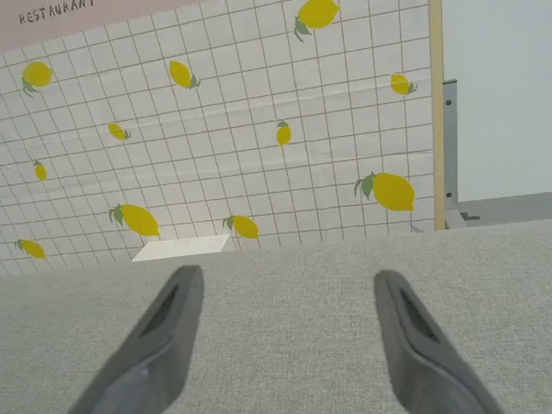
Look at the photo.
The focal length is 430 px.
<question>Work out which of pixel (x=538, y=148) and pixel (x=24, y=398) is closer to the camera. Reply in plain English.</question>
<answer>Pixel (x=24, y=398) sits closer.</answer>
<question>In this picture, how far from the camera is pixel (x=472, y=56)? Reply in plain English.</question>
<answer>36.4 in or so.</answer>
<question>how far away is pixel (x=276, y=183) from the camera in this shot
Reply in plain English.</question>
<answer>Its depth is about 36.6 in.</answer>
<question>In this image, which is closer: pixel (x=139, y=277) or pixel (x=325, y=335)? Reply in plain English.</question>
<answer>Pixel (x=325, y=335), I think.</answer>
